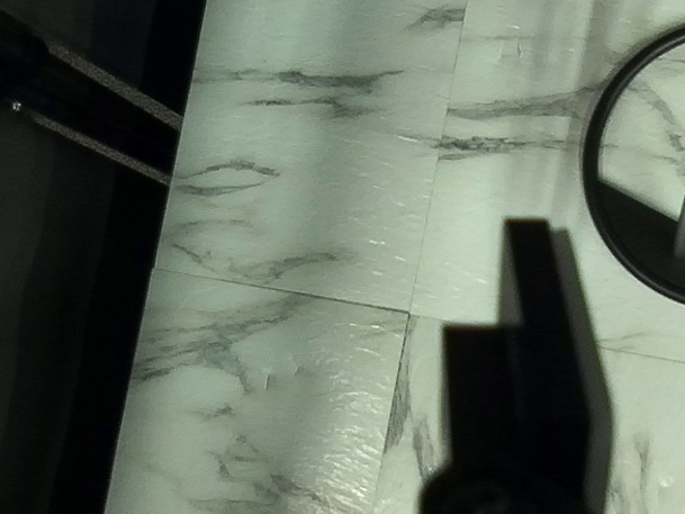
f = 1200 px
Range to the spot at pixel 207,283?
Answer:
723 mm.
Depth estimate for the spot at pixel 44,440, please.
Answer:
858 mm.
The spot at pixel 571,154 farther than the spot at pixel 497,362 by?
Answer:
553 mm.
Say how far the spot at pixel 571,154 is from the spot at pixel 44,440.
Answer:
417 mm.
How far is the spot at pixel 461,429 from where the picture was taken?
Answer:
123 mm.
